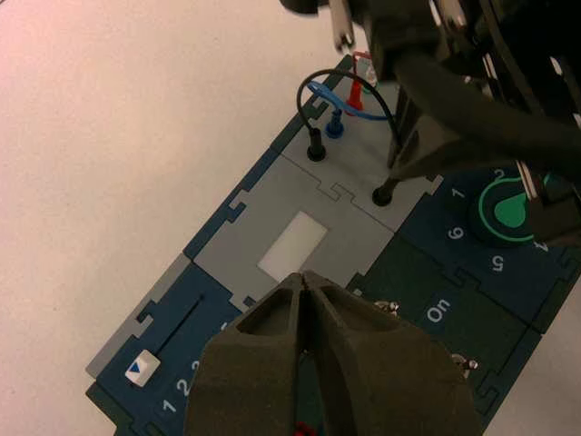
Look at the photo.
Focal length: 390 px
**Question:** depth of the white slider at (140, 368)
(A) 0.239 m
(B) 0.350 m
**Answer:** A

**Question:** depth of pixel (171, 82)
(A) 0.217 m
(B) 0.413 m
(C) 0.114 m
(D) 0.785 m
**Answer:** B

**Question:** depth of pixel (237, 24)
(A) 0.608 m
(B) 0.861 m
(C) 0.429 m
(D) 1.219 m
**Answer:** C

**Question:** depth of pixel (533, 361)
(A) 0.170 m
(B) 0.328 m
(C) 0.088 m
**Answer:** B

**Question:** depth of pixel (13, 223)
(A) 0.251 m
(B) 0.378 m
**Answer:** B

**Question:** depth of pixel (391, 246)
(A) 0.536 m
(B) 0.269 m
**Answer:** B

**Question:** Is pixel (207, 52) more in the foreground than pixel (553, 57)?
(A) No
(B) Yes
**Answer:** A

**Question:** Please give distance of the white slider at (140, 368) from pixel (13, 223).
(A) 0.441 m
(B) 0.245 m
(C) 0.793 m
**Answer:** B

